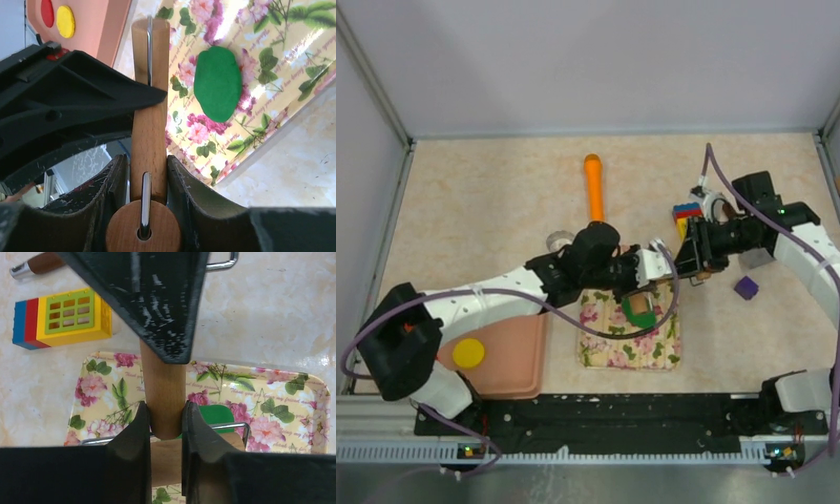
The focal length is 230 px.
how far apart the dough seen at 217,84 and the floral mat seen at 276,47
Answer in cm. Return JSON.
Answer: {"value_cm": 7.1}
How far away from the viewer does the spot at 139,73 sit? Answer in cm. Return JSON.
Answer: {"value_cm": 17.6}
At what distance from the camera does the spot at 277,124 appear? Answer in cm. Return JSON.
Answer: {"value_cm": 25.2}
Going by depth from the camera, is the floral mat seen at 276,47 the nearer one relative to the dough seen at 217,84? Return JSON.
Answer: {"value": true}
